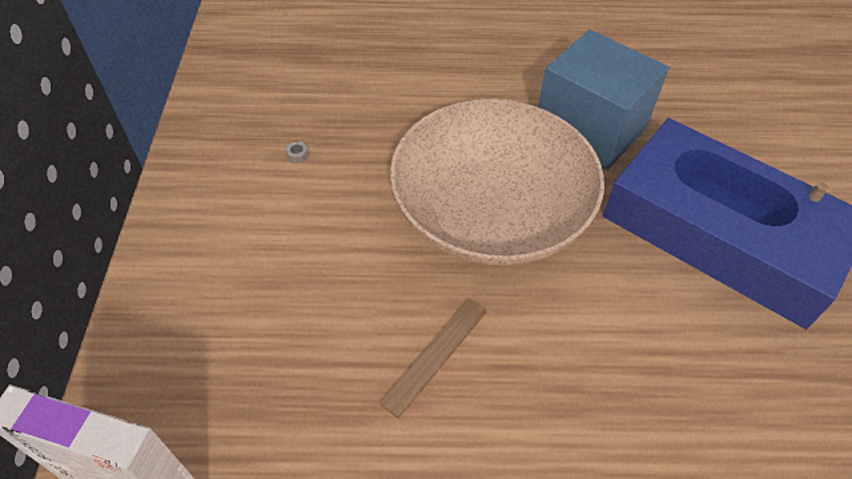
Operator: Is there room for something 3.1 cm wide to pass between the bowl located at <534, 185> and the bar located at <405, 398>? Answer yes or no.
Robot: no
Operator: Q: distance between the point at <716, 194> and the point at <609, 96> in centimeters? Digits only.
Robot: 9.1
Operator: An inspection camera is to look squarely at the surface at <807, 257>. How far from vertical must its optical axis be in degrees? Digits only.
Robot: 0
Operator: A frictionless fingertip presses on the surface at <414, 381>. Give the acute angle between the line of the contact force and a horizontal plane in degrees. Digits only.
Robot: 89
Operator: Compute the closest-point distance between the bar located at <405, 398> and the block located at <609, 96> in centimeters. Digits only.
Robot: 13.6
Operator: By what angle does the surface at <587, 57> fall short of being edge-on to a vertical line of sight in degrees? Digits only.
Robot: 90
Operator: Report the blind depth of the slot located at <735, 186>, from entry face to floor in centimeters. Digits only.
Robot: 2.1
